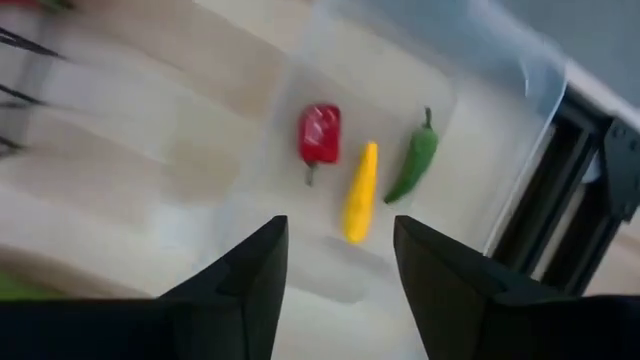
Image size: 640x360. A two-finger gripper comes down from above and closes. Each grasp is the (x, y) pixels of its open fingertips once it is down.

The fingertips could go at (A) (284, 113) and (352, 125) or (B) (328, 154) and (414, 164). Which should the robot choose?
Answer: A

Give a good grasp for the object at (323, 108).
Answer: [[280, 132], [352, 139]]

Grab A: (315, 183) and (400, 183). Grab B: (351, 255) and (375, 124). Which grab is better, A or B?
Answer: B

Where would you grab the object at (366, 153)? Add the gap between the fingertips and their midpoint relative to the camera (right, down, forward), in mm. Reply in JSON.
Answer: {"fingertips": [[329, 191], [384, 191]], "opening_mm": 38, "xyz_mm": [26, 9, 210]}

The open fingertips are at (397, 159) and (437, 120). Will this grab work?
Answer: No

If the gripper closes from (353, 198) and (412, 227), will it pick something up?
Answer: No

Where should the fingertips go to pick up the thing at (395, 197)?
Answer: [[386, 158], [436, 170]]

